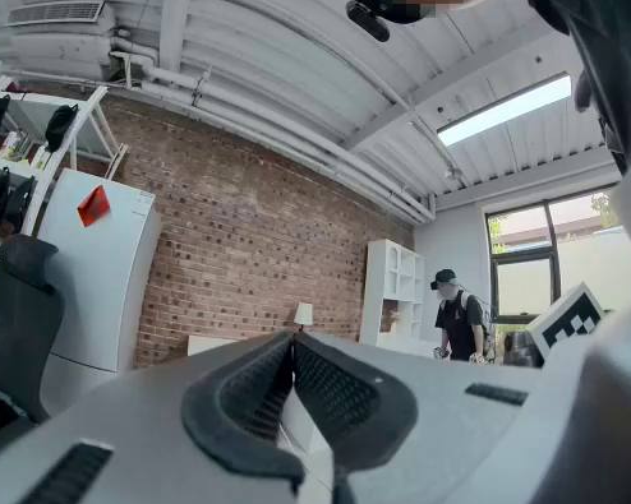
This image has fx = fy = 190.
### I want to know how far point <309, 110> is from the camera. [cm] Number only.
163

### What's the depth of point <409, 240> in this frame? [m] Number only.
3.16

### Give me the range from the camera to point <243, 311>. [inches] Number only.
58

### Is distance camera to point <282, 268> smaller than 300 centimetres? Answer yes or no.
yes

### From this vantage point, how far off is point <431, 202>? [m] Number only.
2.88

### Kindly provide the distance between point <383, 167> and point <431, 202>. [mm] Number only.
1123

